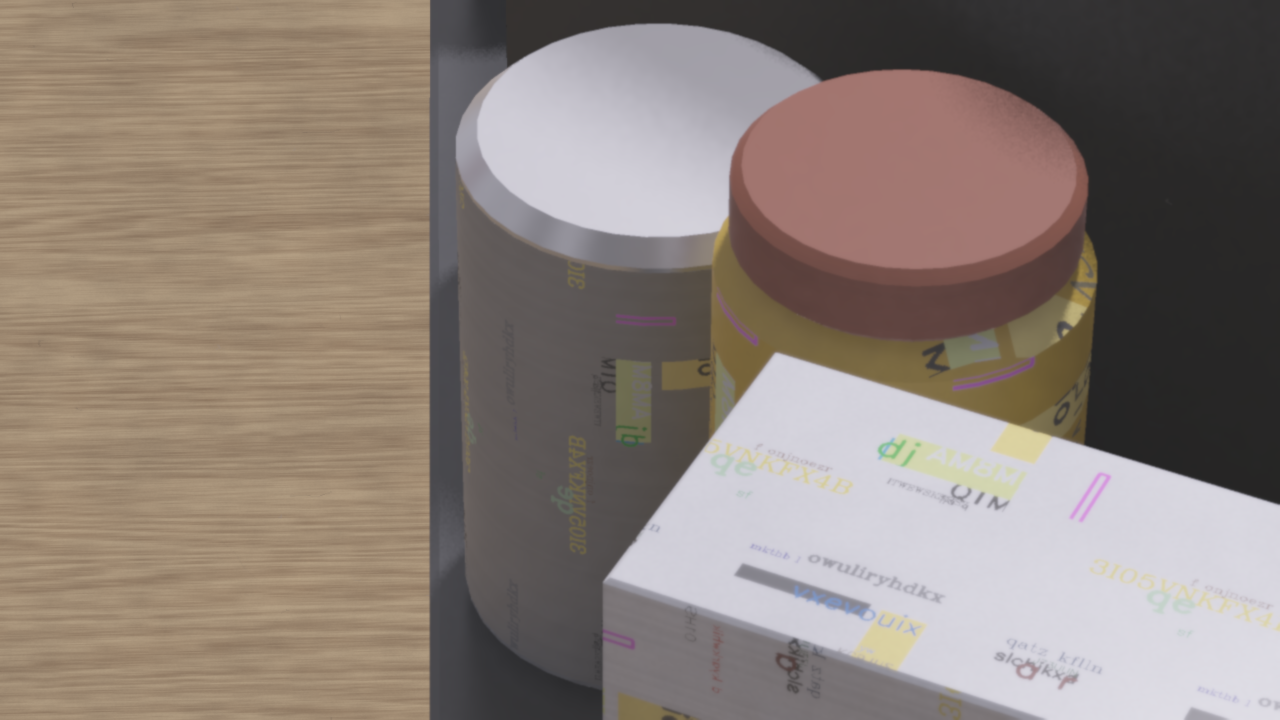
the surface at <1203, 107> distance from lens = 0.89 m
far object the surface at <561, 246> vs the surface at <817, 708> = The surface at <561, 246>
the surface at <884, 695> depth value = 0.72 m
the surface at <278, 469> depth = 2.29 m
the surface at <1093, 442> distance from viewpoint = 0.95 m
